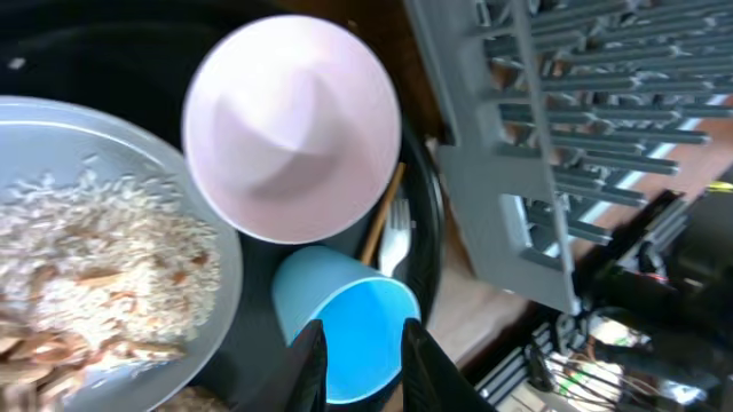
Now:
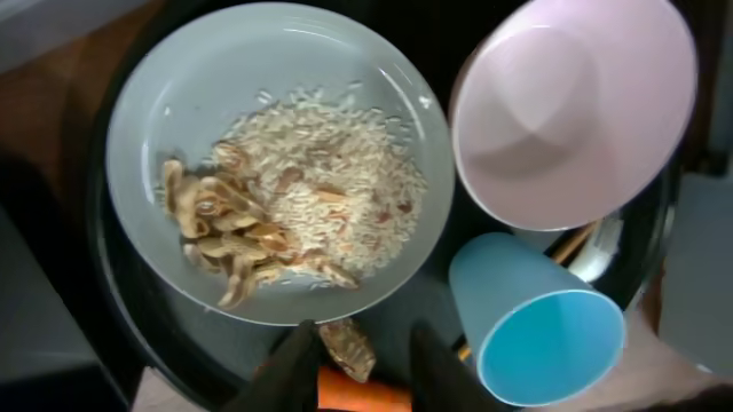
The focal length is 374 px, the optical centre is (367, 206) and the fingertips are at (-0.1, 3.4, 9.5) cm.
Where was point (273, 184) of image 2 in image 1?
[22, 292]
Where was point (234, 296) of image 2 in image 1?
out of view
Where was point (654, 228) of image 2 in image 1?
[430, 198]
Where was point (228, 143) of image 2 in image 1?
out of view
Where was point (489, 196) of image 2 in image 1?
[269, 223]
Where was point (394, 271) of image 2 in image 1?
[216, 323]
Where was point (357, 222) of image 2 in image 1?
[150, 292]
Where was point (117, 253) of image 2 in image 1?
out of view
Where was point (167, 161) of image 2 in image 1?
out of view
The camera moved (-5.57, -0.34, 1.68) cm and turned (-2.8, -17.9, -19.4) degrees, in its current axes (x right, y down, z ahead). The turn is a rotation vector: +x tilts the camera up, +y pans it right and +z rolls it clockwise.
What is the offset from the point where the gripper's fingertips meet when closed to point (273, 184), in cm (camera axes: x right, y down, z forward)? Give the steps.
Match in image 1: (22, 292)
Lens distortion: small
Corrected for the turn = (22, 292) rotated by (2.8, 17.9, 19.4) degrees = (190, 180)
Parallax in x = 190 − 273 = -83 px
Pixels from centre = 190 − 367 = -177 px
Depth = (focal length × move right − pixels from centre × move ahead) ÷ parallax = (374 × (-5.57) − (-177) × 1.68) ÷ (-83) = (-2083.18 − (-297.36)) ÷ (-83) = -1785.82 ÷ (-83) = 21.5 cm
Right of the camera = (x − centre x) × depth ÷ focal length = (273 − 367) × 21.5 ÷ 374 = -5.4 cm
Down from the camera = (y − centre y) × depth ÷ focal length = (184 − 206) × 21.5 ÷ 374 = -1.3 cm
From the fingertips = (right, down, depth) − fingertips = (-5.4, -1.3, 21.5) − (-0.1, 3.4, 9.5) = (-5.3, -4.7, 12.0) cm
Between the fingers? no
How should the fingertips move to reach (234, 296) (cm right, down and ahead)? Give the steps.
Match in image 1: out of view, so can't triangulate
Depth by eye ≈ 21.9 cm
Right of the camera = (x − centre x) × depth ÷ focal length = (234 − 367) × 21.9 ÷ 374 = -7.8 cm
Down from the camera = (y − centre y) × depth ÷ focal length = (296 − 206) × 21.9 ÷ 374 = 5.3 cm
From the fingertips = (right, down, depth) − fingertips = (-7.8, 5.3, 21.9) − (-0.1, 3.4, 9.5) = (-7.7, 1.9, 12.4) cm
Between the fingers? no
